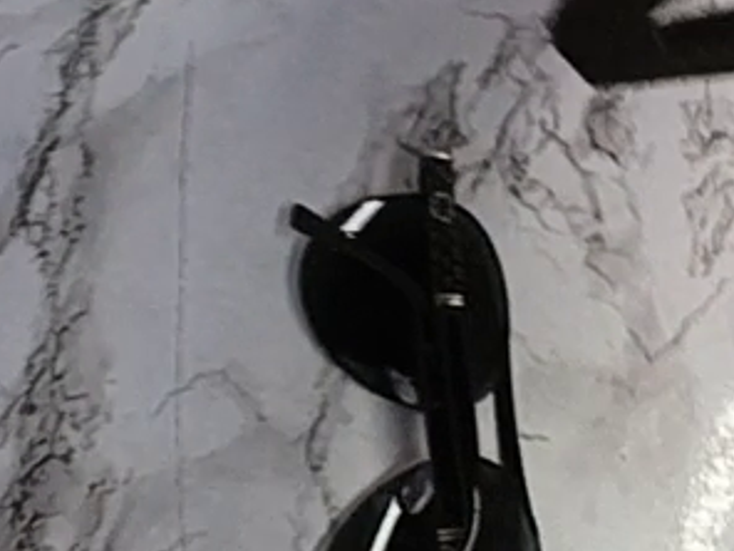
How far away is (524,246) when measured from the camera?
240 mm

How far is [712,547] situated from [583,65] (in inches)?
5.74

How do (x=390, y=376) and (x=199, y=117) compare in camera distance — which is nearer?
(x=390, y=376)

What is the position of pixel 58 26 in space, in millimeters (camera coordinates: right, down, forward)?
(-105, -81, 261)

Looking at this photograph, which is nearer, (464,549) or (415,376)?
(464,549)

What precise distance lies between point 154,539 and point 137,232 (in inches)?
3.37

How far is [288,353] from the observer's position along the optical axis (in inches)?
8.79

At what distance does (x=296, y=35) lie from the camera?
264mm

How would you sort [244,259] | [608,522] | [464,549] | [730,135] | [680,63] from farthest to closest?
[730,135] → [244,259] → [608,522] → [464,549] → [680,63]

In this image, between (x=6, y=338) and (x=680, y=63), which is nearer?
(x=680, y=63)

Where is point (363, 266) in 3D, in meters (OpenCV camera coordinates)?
(-0.001, -0.002, 0.223)

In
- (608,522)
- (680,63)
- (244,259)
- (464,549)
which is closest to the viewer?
(680,63)

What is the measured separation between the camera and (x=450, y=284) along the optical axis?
0.691 ft

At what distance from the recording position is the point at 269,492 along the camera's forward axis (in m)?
0.209

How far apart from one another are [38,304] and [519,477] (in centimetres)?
13.9

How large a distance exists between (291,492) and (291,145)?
10.2 centimetres

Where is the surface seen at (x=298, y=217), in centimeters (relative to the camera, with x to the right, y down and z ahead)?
(-1.8, -1.6, 22.7)

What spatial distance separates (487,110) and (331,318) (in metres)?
0.086

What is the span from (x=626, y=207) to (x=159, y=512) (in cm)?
16.0

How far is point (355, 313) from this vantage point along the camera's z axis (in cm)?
22.2

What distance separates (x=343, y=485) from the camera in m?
0.210

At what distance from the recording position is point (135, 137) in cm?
24.6

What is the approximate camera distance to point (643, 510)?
0.211 meters
